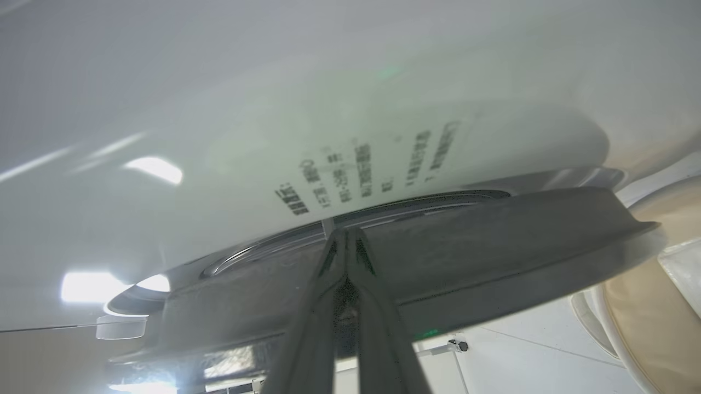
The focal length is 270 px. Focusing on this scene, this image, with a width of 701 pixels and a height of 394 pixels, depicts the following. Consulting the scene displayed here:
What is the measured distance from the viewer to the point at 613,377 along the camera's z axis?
1.807 feet

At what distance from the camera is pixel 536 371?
2.714 feet

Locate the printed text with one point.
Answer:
(362,175)
